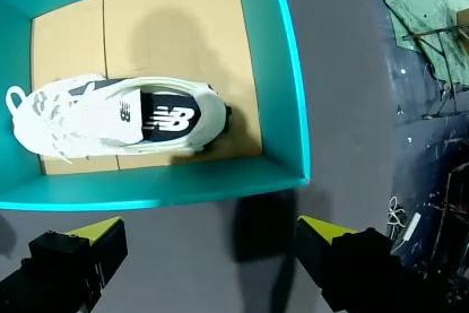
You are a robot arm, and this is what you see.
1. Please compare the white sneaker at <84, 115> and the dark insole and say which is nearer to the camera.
Between the white sneaker at <84, 115> and the dark insole, the lens is nearest to the white sneaker.
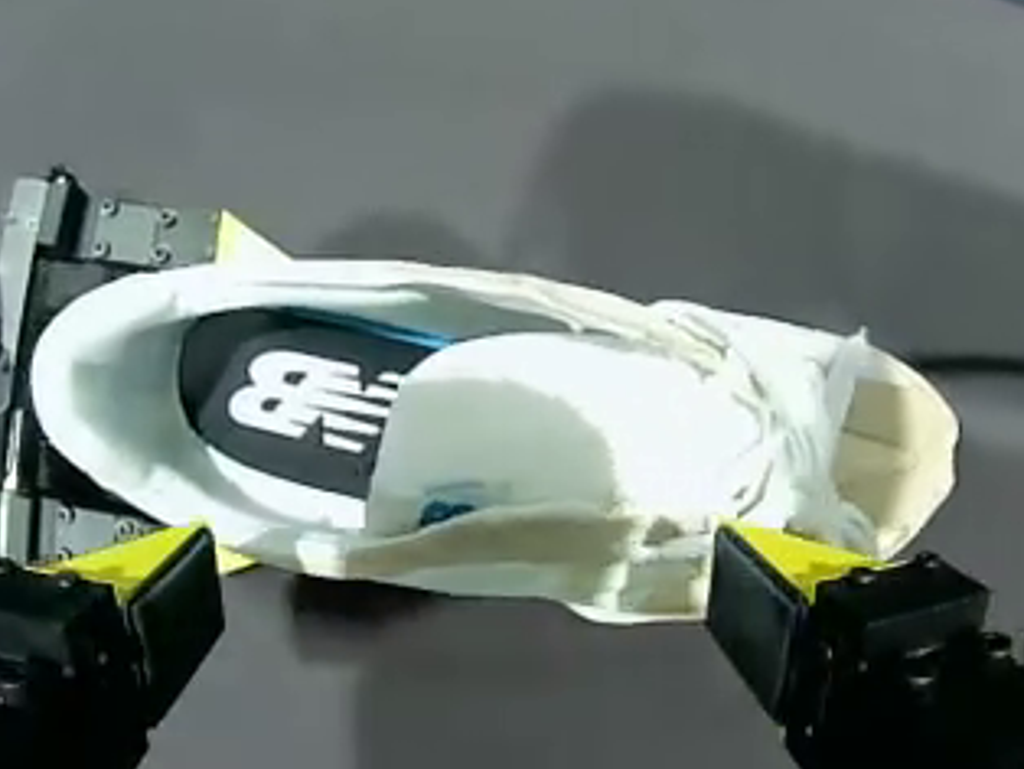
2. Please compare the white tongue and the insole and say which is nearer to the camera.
Between the white tongue and the insole, the lens is nearest to the white tongue.
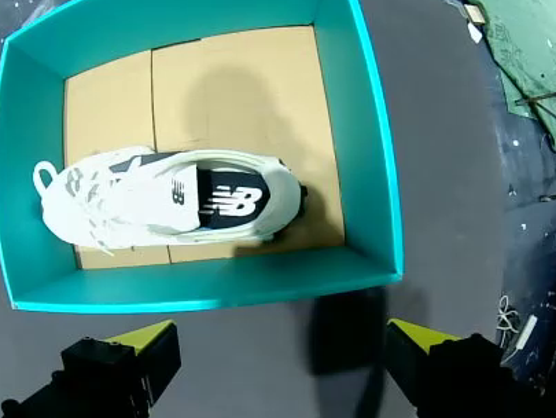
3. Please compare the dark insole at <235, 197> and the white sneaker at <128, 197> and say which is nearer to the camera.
Between the dark insole at <235, 197> and the white sneaker at <128, 197>, the lens is nearest to the white sneaker.
